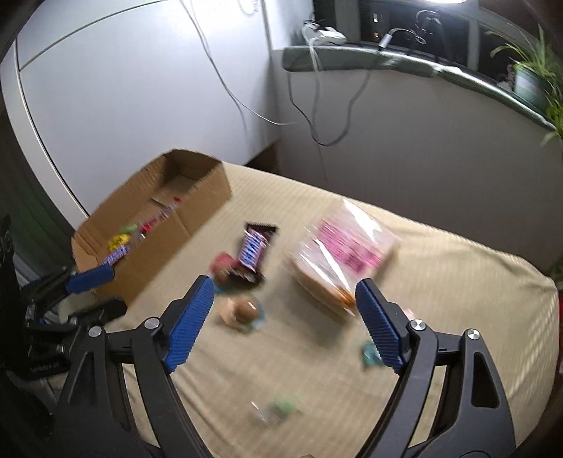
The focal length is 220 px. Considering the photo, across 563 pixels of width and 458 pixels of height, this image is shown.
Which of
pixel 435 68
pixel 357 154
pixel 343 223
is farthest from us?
pixel 357 154

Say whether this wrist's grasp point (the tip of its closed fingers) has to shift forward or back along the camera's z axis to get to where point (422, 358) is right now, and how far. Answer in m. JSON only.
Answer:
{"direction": "back", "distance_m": 0.079}

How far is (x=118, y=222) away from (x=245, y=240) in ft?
0.86

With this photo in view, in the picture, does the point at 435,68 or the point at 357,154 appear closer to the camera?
the point at 435,68

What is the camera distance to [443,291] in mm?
187

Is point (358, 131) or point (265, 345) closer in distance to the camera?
point (265, 345)

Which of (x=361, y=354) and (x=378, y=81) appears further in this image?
(x=378, y=81)

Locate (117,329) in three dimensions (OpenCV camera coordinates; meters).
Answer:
(-0.214, 0.138, 0.195)

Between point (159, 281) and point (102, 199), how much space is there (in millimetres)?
236

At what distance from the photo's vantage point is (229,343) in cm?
18.9

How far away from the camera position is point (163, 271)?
254mm

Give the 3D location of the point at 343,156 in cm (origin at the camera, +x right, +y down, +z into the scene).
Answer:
(18.8, -20.1, 62.5)

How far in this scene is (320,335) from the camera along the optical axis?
18.8 cm

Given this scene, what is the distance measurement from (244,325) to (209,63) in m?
0.52

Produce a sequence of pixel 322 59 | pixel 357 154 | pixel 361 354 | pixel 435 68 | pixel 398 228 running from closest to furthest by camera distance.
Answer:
pixel 361 354
pixel 398 228
pixel 435 68
pixel 322 59
pixel 357 154

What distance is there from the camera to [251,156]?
0.65m

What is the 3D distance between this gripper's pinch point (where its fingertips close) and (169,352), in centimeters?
8.1

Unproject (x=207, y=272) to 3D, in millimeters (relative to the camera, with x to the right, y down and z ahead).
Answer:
(-92, 61, 249)

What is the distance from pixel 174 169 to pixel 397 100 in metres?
0.53

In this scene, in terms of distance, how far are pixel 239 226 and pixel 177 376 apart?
0.21m

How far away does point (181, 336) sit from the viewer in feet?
0.23

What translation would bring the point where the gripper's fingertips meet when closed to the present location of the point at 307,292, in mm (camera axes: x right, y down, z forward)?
(25, 37, 90)

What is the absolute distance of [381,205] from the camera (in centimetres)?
65.3

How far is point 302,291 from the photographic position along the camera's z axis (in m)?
0.22

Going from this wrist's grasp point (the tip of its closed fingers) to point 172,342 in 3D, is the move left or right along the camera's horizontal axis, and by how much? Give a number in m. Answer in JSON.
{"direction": "left", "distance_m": 0.042}

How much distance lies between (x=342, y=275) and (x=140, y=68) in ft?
1.56

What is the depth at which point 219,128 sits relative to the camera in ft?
1.65
